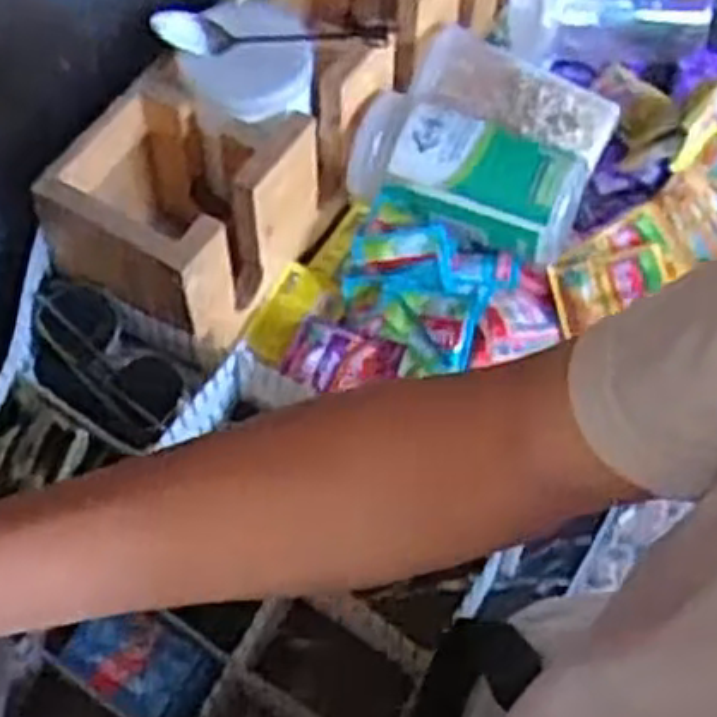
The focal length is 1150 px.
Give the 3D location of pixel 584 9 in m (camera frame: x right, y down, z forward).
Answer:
(0.200, -0.309, 1.000)

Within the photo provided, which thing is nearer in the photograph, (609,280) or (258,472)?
(258,472)

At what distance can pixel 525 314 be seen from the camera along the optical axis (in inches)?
34.27

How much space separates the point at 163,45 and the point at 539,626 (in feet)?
1.59

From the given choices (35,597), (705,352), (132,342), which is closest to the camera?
(705,352)

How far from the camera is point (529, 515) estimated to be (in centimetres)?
44.4

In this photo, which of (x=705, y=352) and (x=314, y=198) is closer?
(x=705, y=352)

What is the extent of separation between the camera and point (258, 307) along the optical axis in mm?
900

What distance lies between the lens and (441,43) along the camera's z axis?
36.01 inches

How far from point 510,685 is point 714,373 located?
0.21 m

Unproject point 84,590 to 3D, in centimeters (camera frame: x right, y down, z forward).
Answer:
(-9.7, 8.3, 42.1)

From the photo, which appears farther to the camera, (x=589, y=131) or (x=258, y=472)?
(x=589, y=131)

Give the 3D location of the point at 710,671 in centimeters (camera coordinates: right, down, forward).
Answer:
(10.0, 8.8, 32.7)

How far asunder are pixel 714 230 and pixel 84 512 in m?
0.63

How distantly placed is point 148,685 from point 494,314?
0.36 meters

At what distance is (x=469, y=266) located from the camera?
0.89m

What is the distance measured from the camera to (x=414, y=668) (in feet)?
2.46

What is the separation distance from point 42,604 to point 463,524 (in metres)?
0.16

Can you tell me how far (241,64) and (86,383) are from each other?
25.2 cm

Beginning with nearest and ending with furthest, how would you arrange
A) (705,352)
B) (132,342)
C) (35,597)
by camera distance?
(705,352), (35,597), (132,342)

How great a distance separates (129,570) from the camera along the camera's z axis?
0.42 meters

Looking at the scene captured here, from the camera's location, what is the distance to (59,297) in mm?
814

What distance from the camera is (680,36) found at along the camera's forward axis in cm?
101.2
